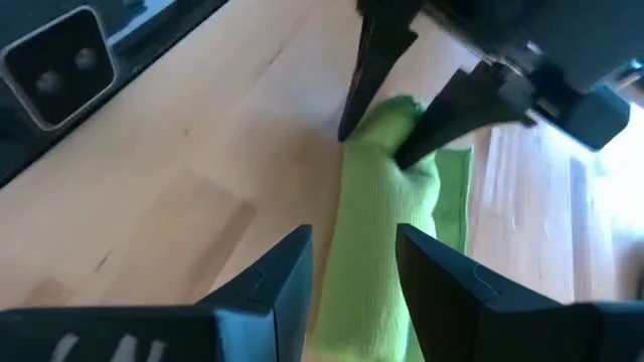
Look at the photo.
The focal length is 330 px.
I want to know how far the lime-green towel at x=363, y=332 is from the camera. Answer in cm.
The camera is 14.7 centimetres from the lime-green towel at x=363, y=332.
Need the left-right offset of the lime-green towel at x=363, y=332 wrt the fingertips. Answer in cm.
Close to 0.7 centimetres right.
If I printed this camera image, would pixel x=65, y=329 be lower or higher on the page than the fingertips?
Pixel x=65, y=329 is lower in the camera image.
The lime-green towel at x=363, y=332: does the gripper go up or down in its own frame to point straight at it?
For pointing at the lime-green towel at x=363, y=332, the required vertical shift in the gripper frame is down.
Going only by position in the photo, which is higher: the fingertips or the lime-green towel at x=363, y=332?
The fingertips are higher in the photo.
